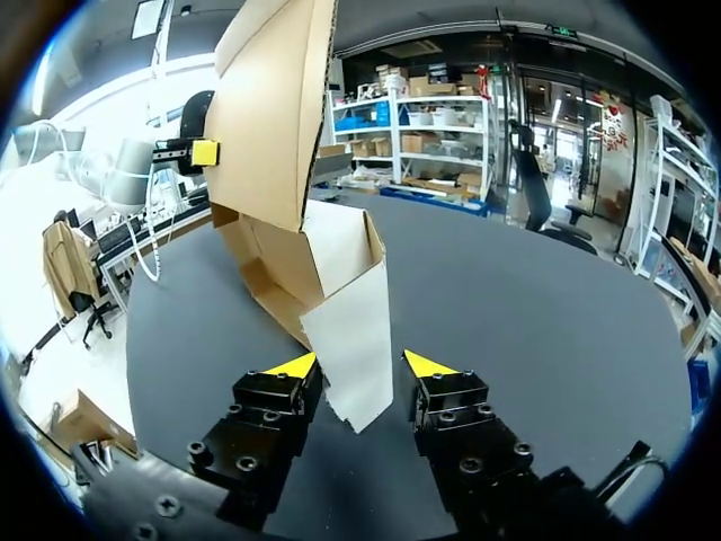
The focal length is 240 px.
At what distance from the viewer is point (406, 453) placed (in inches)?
4.95

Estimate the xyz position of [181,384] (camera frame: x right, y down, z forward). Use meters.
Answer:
(-0.185, 0.117, 0.169)

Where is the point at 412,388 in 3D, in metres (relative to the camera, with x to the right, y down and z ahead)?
(0.021, 0.049, 0.089)

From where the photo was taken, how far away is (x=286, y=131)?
9.1 cm

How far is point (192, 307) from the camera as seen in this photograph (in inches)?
11.05

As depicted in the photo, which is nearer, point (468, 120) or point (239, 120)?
point (239, 120)

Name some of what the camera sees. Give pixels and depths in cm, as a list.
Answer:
- lid (272, 112): 9.5 cm

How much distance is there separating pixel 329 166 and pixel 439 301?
7.397ft

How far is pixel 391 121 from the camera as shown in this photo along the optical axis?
251.9 centimetres

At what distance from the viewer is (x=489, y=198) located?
86.53 inches

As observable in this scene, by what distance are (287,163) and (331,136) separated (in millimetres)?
3825

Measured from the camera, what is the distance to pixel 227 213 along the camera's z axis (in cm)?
25.7

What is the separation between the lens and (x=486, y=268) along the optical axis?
31.5 centimetres

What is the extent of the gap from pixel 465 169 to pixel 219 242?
2682 millimetres

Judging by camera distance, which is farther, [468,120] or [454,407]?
[468,120]

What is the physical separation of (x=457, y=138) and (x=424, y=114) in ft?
1.560

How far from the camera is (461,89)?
174.3 centimetres
